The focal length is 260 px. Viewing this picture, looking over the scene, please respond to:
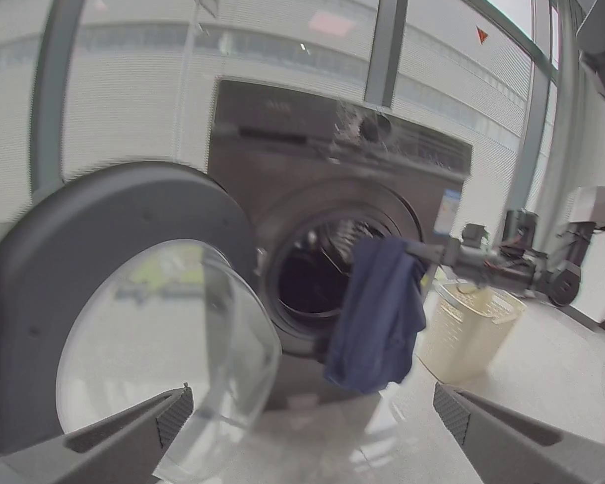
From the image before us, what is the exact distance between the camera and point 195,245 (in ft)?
0.94

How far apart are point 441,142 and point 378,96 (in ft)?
2.48

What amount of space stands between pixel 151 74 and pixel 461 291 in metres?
1.64

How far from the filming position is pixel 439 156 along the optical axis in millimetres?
515

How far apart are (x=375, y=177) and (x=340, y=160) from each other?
86 millimetres

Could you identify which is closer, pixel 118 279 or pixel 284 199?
pixel 118 279

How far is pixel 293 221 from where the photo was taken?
0.50 meters

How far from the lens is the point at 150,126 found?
0.99 m

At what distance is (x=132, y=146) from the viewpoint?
3.276 ft

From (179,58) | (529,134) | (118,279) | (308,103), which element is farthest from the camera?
(529,134)

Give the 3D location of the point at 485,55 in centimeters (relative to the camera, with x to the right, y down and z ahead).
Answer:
(116.8, -123.3, 124.1)

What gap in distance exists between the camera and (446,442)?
1.980 ft

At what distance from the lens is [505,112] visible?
1437mm

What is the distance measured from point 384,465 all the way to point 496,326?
62.4 cm

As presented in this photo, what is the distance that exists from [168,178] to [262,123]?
9.32 inches

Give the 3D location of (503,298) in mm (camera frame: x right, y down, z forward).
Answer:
(899, 242, 954)

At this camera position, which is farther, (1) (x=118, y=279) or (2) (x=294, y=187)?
(2) (x=294, y=187)

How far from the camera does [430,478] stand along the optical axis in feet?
1.61

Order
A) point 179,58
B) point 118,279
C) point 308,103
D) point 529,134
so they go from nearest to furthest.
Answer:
point 118,279 → point 308,103 → point 179,58 → point 529,134

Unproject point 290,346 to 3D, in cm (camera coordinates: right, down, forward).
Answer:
(-3.1, 25.5, 60.0)

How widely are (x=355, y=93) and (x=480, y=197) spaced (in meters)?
1.22

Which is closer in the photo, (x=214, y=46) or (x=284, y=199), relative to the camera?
(x=284, y=199)

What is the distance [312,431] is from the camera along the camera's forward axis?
0.63 m
